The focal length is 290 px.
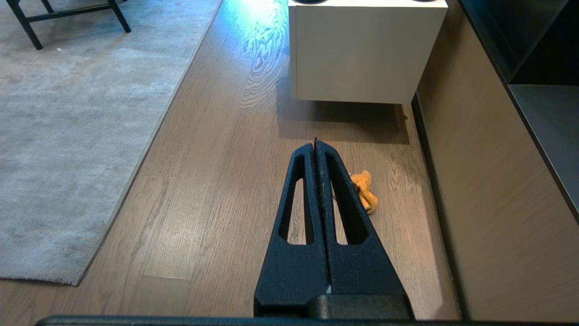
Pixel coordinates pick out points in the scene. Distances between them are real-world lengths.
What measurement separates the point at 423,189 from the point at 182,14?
4.745ft

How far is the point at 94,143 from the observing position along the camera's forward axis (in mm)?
980

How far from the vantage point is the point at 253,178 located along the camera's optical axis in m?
0.88

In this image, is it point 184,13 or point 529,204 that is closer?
point 529,204

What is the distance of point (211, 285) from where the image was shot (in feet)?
2.29

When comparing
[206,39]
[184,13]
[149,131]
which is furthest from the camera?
[184,13]

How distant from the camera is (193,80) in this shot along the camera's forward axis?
1182 mm

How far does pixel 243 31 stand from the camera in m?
1.41

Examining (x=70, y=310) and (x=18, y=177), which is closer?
(x=70, y=310)

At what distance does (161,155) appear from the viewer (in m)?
0.95

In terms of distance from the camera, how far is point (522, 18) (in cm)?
51.6

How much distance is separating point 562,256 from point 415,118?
690 millimetres

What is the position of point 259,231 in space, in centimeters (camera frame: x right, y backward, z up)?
(-8.0, -77.9, -18.1)

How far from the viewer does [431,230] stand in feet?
2.52

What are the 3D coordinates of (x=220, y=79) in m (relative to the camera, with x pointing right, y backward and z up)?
(-0.281, -1.185, 0.347)

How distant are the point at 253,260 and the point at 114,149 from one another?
620 mm

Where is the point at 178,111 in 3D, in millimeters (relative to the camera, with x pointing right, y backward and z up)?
(-412, -1072, 194)

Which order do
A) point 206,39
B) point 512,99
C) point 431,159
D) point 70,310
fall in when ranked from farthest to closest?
1. point 206,39
2. point 431,159
3. point 70,310
4. point 512,99

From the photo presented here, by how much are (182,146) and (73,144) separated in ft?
1.25

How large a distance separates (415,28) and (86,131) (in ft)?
3.60

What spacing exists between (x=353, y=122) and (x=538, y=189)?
62.8 centimetres

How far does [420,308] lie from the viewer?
656 mm
